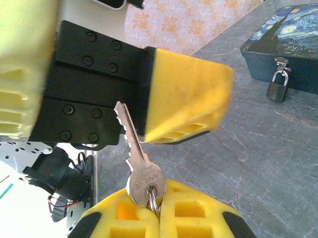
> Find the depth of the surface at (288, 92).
13.2 in
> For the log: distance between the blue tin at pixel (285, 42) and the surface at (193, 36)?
15.7 in
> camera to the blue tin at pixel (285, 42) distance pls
12.1 in
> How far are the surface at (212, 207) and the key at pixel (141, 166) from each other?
1.2 in
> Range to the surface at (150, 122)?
4.3 in
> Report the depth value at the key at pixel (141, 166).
3.0 in
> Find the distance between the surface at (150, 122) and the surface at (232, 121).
11.4 in
